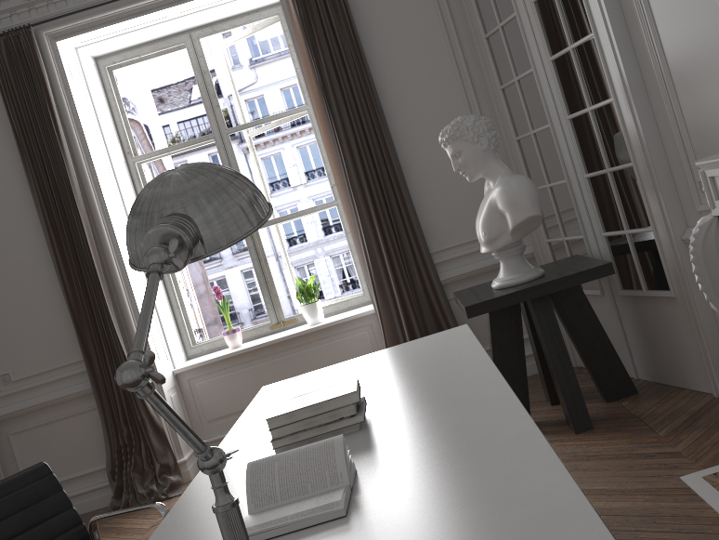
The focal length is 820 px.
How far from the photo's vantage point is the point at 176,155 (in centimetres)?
890

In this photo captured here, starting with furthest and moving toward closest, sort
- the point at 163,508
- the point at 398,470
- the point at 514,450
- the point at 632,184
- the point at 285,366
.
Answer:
the point at 285,366
the point at 632,184
the point at 163,508
the point at 398,470
the point at 514,450

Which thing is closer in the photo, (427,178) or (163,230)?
(163,230)

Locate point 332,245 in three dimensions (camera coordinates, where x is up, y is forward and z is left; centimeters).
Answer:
(27, 898, 30)

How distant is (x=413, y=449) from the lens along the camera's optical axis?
1.92m

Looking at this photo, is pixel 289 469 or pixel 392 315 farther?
pixel 392 315

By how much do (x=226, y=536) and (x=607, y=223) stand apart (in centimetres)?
368

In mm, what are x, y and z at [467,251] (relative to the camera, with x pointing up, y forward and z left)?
(123, 5386, -714)

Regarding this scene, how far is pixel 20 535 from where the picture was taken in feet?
7.05

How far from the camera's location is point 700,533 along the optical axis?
2663 mm

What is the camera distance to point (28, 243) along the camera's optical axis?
550 cm

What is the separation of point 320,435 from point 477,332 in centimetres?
330

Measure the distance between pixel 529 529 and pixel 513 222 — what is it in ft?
9.20

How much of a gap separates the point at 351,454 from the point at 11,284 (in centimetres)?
416

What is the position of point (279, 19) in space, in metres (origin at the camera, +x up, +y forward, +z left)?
(1.90, 6.17, 0.61)

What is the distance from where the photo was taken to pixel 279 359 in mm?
5846

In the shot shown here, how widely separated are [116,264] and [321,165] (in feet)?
12.5

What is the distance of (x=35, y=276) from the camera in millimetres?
5518

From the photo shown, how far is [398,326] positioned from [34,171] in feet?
8.38

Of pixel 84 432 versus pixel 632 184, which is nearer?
pixel 632 184

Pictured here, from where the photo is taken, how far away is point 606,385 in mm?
4307

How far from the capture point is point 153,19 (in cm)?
564

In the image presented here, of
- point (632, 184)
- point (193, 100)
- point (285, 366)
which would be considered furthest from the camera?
point (193, 100)
